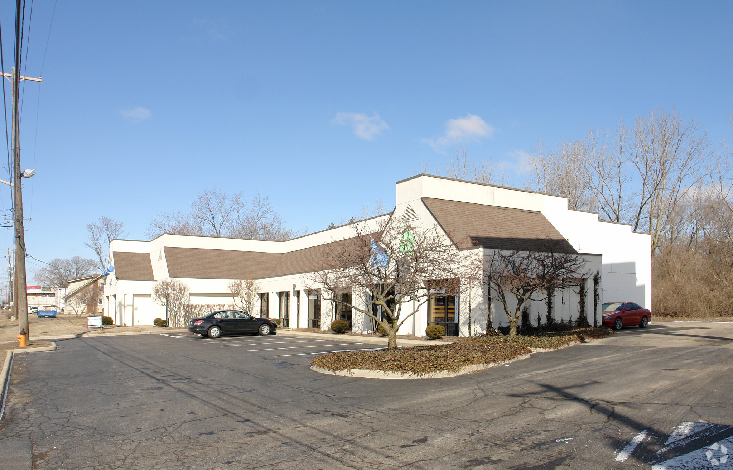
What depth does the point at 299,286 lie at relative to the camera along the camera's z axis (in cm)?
3375

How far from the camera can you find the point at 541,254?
21.1m

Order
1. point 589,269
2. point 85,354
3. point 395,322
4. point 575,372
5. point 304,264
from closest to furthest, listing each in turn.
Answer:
point 575,372 → point 395,322 → point 85,354 → point 589,269 → point 304,264

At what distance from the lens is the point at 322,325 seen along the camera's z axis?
3120 centimetres

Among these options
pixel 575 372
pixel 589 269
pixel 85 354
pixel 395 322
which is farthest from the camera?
pixel 589 269

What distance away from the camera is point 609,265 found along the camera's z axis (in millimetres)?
32031

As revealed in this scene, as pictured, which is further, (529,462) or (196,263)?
(196,263)

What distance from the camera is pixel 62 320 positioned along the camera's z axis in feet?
192

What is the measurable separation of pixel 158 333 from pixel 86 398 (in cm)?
2342

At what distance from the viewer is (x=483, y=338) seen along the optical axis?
63.7 feet

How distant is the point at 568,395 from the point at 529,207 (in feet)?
66.3

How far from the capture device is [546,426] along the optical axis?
290 inches

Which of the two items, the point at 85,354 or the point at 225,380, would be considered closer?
the point at 225,380

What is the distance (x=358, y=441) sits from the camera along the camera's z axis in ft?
22.5

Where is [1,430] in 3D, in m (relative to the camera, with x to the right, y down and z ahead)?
(-5.79, 3.10, 8.15)

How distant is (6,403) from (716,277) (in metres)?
42.5

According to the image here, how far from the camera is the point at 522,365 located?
13453mm

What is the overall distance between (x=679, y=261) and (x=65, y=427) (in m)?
42.8

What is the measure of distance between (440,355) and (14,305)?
57773 millimetres

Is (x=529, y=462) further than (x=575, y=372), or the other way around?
(x=575, y=372)

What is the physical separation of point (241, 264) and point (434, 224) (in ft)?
80.2

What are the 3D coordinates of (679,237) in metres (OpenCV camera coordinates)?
(26.84, 0.20, 44.09)

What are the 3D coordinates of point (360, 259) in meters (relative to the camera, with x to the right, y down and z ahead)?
(-0.17, 0.72, 14.95)
